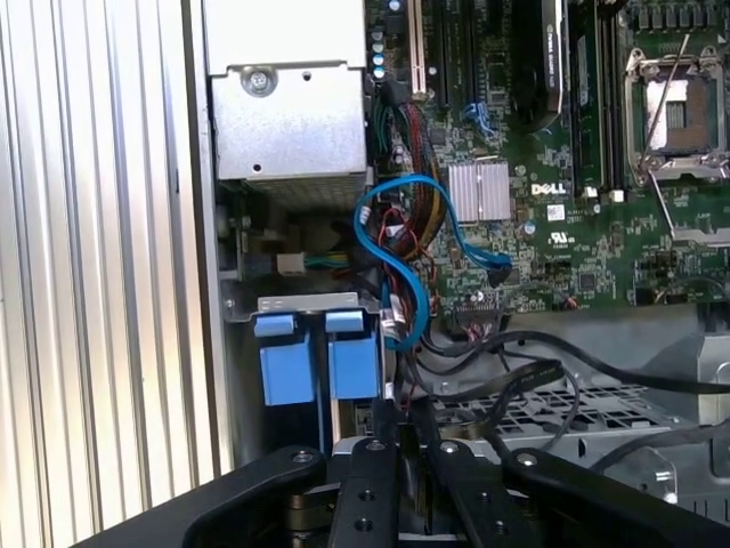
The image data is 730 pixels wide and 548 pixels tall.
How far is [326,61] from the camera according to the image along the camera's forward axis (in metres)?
0.18

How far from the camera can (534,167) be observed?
33.8 centimetres

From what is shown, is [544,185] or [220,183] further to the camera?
[544,185]

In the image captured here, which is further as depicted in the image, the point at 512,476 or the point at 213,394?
the point at 213,394

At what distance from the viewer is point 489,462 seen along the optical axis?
9.9cm

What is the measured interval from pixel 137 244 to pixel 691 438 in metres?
0.38

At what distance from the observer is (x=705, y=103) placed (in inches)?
13.39

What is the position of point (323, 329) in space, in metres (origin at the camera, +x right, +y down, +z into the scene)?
(-0.019, 0.023, 0.211)

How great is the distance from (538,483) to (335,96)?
159mm

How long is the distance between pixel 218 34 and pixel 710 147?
0.36 meters

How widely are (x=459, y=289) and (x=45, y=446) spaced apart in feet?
1.11

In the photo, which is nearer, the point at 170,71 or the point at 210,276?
the point at 210,276

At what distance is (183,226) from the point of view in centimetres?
34.7

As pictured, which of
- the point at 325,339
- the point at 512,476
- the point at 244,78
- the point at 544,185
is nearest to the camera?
the point at 512,476

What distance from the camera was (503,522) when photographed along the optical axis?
0.08m

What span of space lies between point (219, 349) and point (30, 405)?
0.841ft

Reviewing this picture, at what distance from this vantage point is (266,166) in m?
0.19

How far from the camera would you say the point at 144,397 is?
34.6cm

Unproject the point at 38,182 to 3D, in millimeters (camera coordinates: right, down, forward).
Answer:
(-247, -74, 338)

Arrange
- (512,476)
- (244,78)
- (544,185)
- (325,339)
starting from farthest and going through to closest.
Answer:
(544,185), (325,339), (244,78), (512,476)

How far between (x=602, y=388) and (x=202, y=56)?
1.132 ft

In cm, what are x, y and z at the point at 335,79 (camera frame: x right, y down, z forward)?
(-1.2, -8.3, 18.7)

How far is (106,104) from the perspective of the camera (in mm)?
341
